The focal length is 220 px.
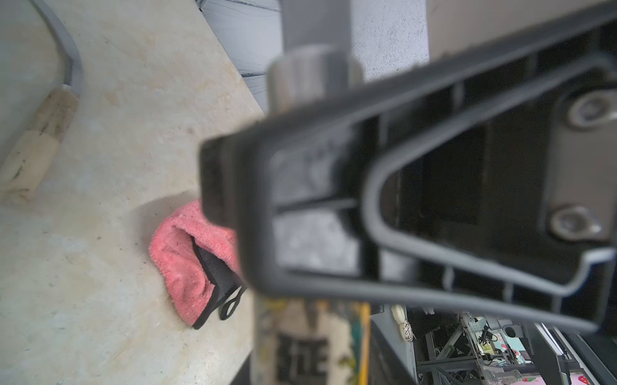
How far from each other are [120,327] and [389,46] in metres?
0.68

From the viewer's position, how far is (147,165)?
0.938ft

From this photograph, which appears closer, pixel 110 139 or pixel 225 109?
pixel 110 139

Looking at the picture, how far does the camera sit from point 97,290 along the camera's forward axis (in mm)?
203

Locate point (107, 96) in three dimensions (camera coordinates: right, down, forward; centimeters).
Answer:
(-26.8, -13.0, 27.7)

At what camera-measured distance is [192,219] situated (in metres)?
0.25

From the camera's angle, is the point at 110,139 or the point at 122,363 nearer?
the point at 122,363

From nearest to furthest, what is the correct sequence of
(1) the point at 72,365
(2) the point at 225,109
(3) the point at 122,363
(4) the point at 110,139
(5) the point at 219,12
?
(1) the point at 72,365 < (3) the point at 122,363 < (4) the point at 110,139 < (2) the point at 225,109 < (5) the point at 219,12

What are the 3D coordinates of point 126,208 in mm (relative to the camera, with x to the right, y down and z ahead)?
(-218, 5, 247)

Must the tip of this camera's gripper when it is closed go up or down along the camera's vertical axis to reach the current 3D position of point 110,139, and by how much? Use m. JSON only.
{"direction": "up", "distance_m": 0.123}

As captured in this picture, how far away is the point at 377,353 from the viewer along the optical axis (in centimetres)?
7.1

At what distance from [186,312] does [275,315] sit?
0.829 feet

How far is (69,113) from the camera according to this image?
0.23 m

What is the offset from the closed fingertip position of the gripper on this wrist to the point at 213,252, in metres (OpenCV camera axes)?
(-0.124, 0.005, 0.165)

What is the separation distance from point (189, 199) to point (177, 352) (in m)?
0.18

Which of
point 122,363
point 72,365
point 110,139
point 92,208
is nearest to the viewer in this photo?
point 72,365

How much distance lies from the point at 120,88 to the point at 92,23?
0.09m

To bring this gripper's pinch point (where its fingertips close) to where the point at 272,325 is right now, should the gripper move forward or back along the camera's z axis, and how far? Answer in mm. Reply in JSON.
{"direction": "back", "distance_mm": 49}

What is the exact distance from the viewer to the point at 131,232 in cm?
24.3

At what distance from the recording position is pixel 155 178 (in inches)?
11.33

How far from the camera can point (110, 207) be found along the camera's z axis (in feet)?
0.77

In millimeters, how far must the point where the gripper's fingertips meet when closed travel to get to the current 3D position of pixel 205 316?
210

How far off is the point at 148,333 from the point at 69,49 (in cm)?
32.4

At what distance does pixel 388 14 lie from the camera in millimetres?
500

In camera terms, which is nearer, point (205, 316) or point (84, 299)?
point (84, 299)

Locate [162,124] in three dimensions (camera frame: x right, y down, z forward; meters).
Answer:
(-0.234, -0.112, 0.327)

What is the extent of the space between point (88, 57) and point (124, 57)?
0.05 m
